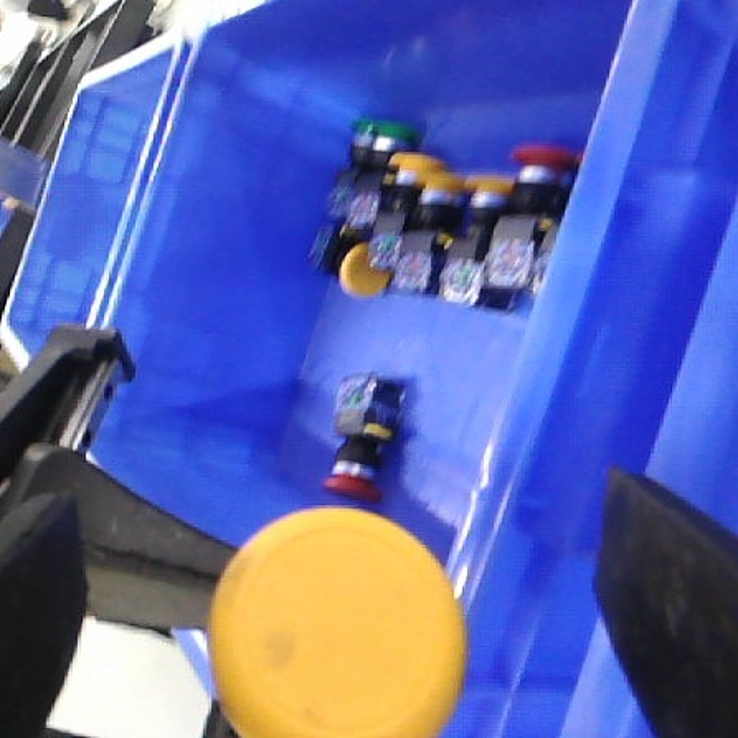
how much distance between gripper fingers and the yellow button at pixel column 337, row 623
about 13 millimetres
